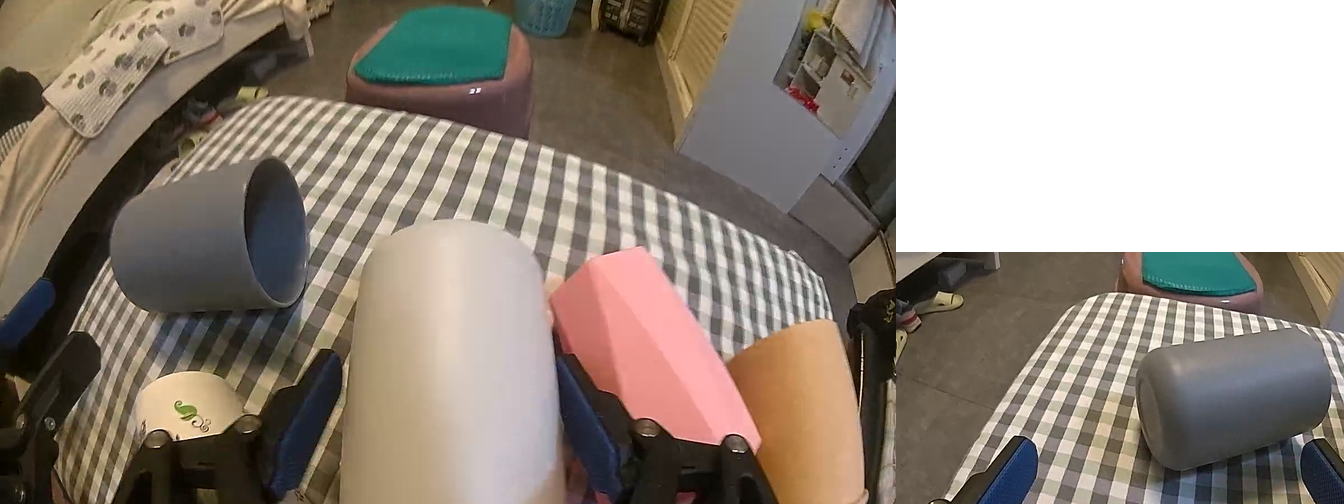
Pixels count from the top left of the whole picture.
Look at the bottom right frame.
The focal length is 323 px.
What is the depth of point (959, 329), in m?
1.053
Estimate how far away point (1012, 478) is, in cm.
8.7
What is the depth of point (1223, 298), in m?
0.462
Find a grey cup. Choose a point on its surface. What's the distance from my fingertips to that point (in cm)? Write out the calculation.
Where the fingertips would meet: pixel (1167, 433), depth: about 13.1 cm
Grey cup: pixel (1231, 395), depth: about 15.1 cm
Ahead = object depth - fingertip depth = 15.1 - 13.1 = 2.0 cm
Right of the fingertips: about 3.1 cm
Down from the fingertips: about -1.3 cm
Straight-line distance = sqrt(ahead^2 + right^2 + down^2) = sqrt(2.0^2 + 3.1^2 + (-1.3)^2) = 3.9 cm
